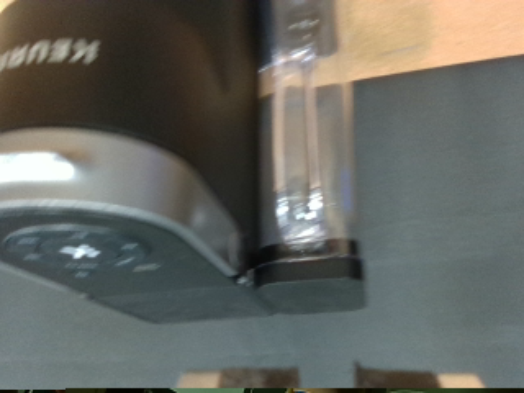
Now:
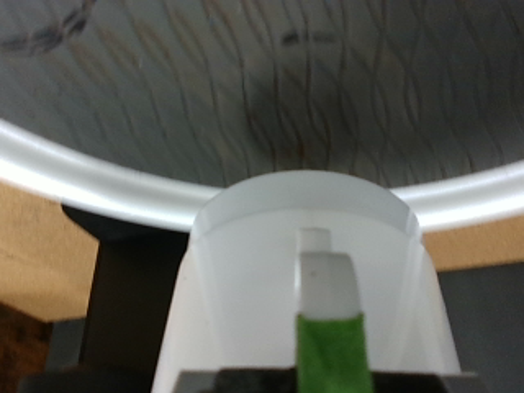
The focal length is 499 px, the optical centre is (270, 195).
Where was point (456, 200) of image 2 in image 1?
out of view
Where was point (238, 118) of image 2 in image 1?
out of view
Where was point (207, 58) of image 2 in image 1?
out of view
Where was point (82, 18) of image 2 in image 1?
out of view
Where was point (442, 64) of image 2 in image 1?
out of view
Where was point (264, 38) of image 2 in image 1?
out of view
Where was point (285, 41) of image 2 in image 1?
out of view
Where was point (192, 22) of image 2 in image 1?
out of view
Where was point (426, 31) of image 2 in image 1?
out of view
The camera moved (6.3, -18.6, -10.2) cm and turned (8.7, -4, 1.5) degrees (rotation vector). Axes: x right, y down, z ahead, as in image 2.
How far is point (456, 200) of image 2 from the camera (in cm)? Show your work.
In image 1: out of view, so can't triangulate
Estimated depth ≈ 19.2 cm
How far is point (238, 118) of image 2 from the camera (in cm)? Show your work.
In image 1: out of view, so can't triangulate
Estimated depth ≈ 16.4 cm
